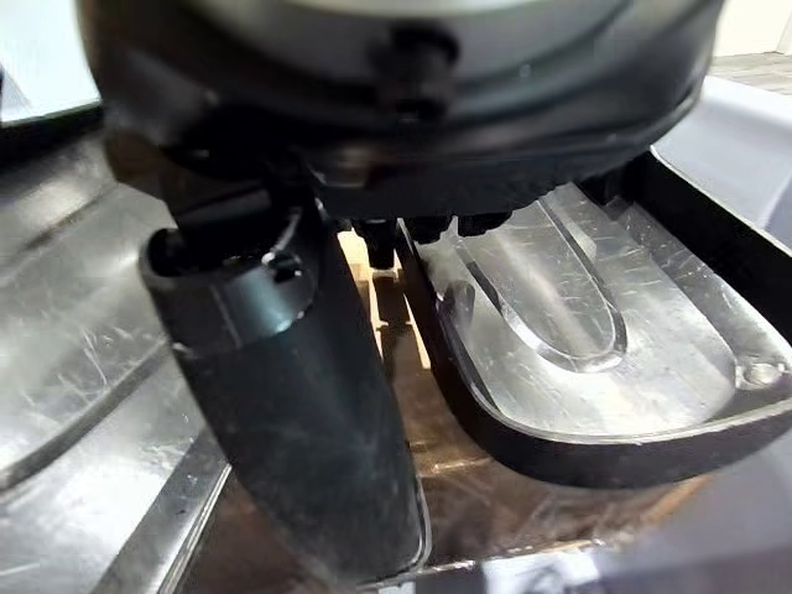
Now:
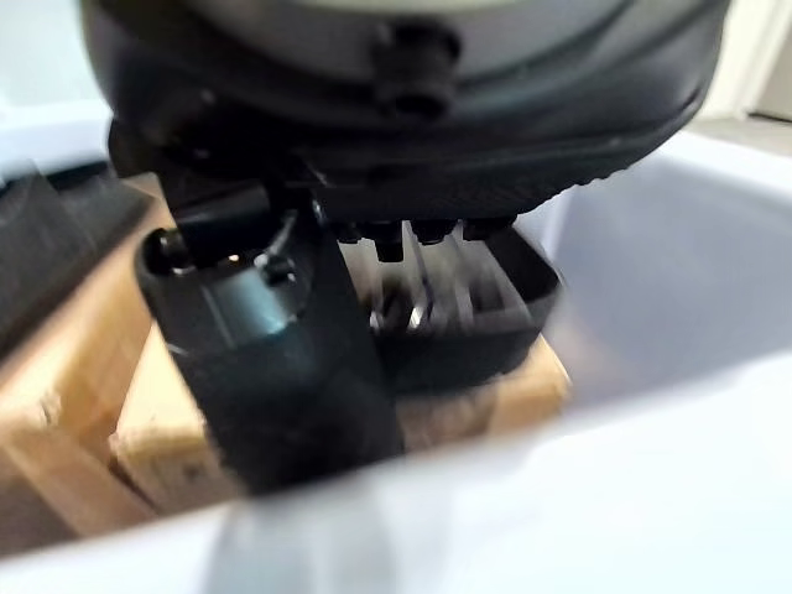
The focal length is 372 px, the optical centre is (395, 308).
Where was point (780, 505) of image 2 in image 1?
out of view
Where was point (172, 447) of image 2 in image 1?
hidden
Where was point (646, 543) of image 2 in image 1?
out of view
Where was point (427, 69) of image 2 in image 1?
on the gripper
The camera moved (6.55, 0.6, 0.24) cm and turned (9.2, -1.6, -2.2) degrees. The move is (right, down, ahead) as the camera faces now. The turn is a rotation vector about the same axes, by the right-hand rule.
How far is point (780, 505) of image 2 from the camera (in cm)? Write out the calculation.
Same point in image 1: out of view, so can't triangulate
Depth ≈ 7.2 cm
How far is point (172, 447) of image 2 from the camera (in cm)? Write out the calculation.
Same point in image 1: hidden, so can't triangulate
Depth ≈ 12.3 cm
